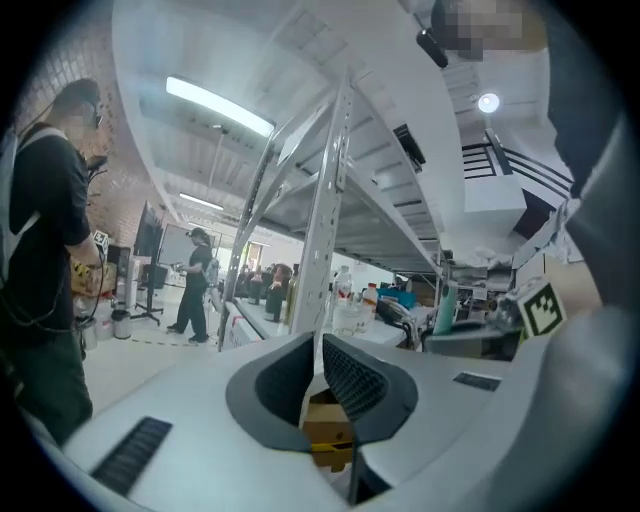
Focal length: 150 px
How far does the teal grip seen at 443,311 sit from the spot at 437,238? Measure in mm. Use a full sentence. The spot at 437,238 and the teal grip seen at 443,311 are 1755 millimetres apart.
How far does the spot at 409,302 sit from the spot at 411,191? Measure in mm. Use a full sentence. The spot at 411,191 and the spot at 409,302 are 927 millimetres apart.
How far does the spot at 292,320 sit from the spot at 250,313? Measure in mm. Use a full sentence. The spot at 250,313 and the spot at 292,320 are 359 millimetres apart.
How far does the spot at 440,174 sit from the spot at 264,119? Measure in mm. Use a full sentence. The spot at 264,119 and the spot at 440,174 are 1856 millimetres apart.
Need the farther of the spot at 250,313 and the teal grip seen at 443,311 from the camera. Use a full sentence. Of the spot at 250,313 and the teal grip seen at 443,311, the more remote from the camera is the spot at 250,313.
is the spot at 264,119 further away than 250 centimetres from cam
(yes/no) no
